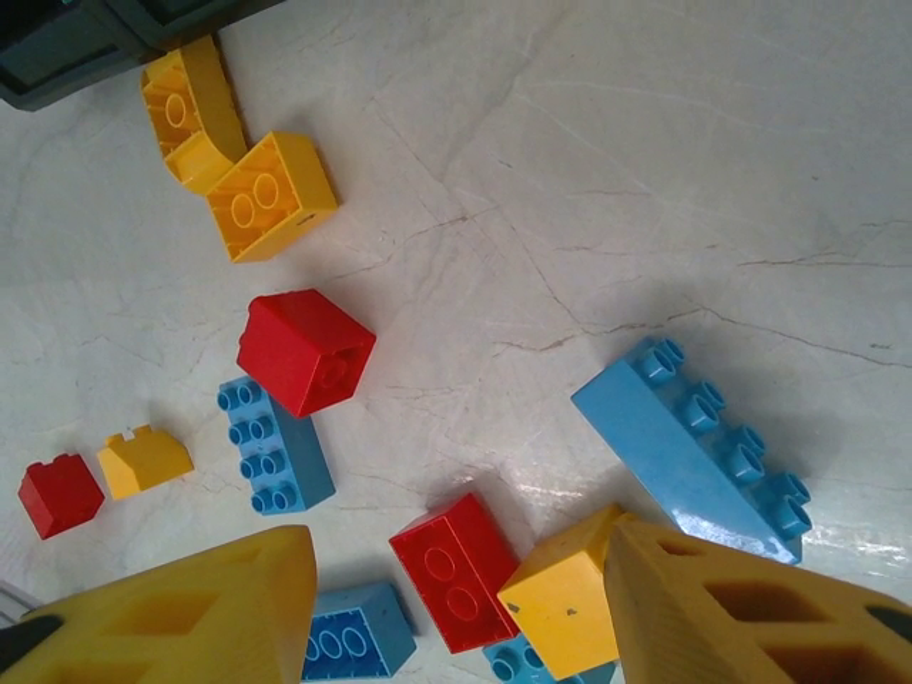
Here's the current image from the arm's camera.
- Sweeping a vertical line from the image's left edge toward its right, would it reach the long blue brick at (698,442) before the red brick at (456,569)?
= no
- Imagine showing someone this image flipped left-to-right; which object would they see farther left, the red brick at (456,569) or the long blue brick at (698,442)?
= the long blue brick
